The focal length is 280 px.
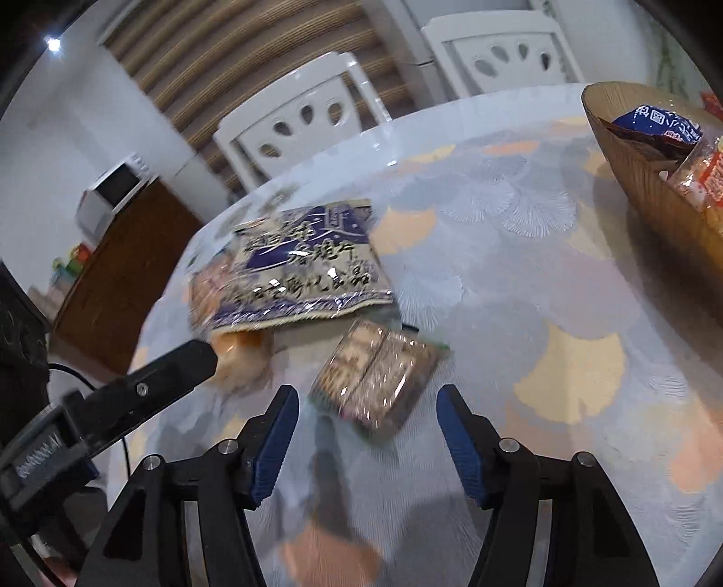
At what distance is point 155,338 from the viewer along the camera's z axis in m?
0.307

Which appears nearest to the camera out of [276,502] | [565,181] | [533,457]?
[533,457]

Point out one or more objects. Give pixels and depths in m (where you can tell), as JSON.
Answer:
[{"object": "wooden bowl", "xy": [642, 180]}, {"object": "cracker pack", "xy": [379, 380], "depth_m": 0.119}]

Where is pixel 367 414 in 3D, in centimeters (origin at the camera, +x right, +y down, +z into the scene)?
(0.2, 4.1, 11.4)

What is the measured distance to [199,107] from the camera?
3.312 ft

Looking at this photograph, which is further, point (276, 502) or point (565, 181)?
point (565, 181)

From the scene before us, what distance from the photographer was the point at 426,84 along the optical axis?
69.0 cm

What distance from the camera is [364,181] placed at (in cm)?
26.9

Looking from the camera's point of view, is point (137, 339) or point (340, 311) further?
point (137, 339)

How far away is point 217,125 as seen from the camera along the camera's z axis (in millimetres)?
1137

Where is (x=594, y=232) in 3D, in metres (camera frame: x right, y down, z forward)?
(0.136, -0.051, 0.116)

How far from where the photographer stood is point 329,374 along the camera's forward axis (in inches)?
5.15

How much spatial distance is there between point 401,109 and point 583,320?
5.226ft

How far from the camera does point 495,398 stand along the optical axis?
4.22 inches

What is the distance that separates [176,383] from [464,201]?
20.2 centimetres

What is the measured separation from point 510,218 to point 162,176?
191.8 centimetres

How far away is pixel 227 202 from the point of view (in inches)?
60.65

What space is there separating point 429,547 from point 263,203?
45.5 centimetres
